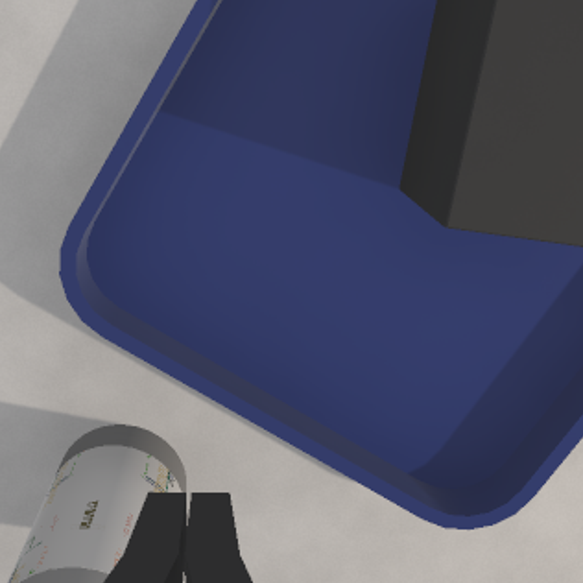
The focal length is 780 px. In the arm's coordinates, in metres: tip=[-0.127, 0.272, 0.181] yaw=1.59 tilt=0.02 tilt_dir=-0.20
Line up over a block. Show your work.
Block: pixel (559, 117)
Going straight down, the gripper lands at: (209, 339)
Error right in the picture ≈ 0.082 m
Error up in the picture ≈ 0.075 m
Picture right, in the arm's axes = (cos(yaw), sin(yaw)) = (cos(1.59), sin(1.59)) = (-0.019, 1.000)
Picture up, in the arm's axes = (-sin(yaw), cos(yaw)) = (-1.000, -0.019)
Move = error right * picture right + error up * picture up = 0.082 * (-0.019, 1.000) + 0.075 * (-1.000, -0.019) = (-0.077, 0.081) m
New position = tip + move = (-0.127, 0.272) + (-0.077, 0.081) = (-0.204, 0.353) m
Distance to move = sqrt((-0.077)^2 + 0.081^2) = 0.112 m
Lined up before moving (within 0.02 m)? 0.112 >= 0.02, so no
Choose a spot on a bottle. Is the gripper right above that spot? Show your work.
Bottle: pixel (85, 524)
Going straight down, the gripper lands at: (209, 339)
Error right in the picture ≈ -0.032 m
Error up in the picture ≈ -0.032 m
Picture right, in the arm's axes = (cos(yaw), sin(yaw)) = (cos(1.59), sin(1.59)) = (-0.019, 1.000)
Picture up, in the arm's axes = (-sin(yaw), cos(yaw)) = (-1.000, -0.019)
Move = error right * picture right + error up * picture up = -0.032 * (-0.019, 1.000) + (-0.032) * (-1.000, -0.019) = (0.033, -0.031) m
New position = tip + move = (-0.127, 0.272) + (0.033, -0.031) = (-0.094, 0.241) m
Distance to move = sqrt(0.033^2 + (-0.031)^2) = 0.045 m
Lined up (within 0.02 m)? 0.045 >= 0.02, so no
